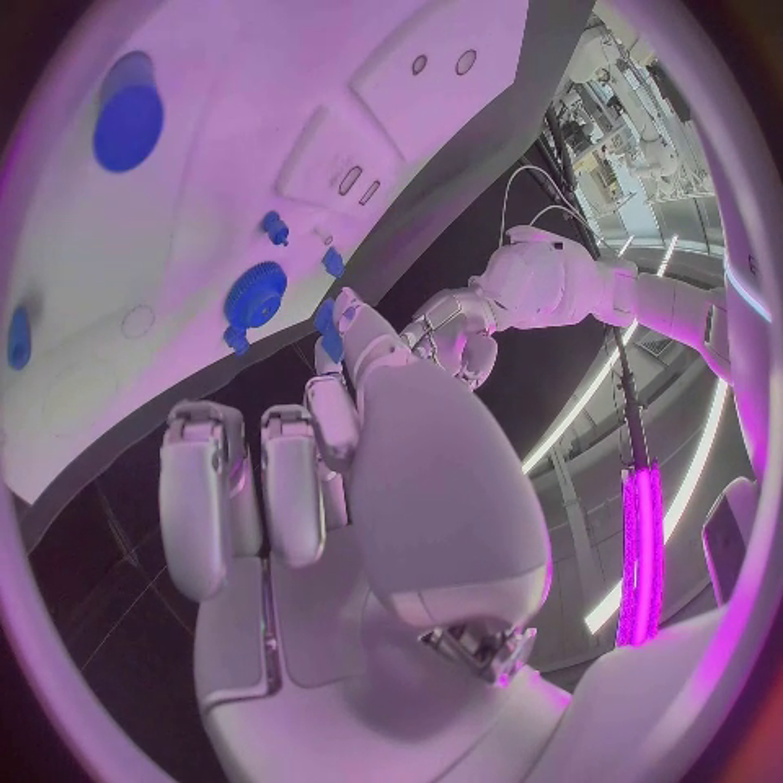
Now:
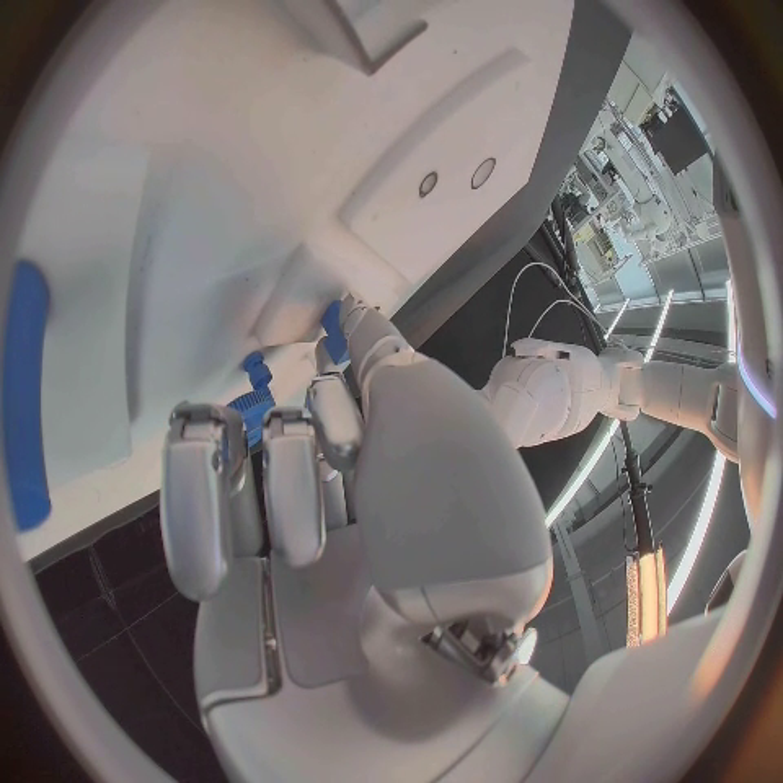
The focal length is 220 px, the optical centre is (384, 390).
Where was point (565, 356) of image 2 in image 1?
[559, 246]
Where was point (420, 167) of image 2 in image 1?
[412, 50]
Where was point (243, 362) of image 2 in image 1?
[264, 220]
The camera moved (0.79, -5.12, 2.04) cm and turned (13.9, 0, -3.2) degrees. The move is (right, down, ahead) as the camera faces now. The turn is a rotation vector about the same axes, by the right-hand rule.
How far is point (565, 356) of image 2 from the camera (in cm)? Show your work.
Same point in image 1: (559, 246)
Lens distortion: too large to triangulate
Depth by eye ≈ 21.1 cm
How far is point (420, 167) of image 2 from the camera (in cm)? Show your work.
Same point in image 1: (412, 50)
Lens distortion: too large to triangulate
Depth by eye ≈ 7.8 cm
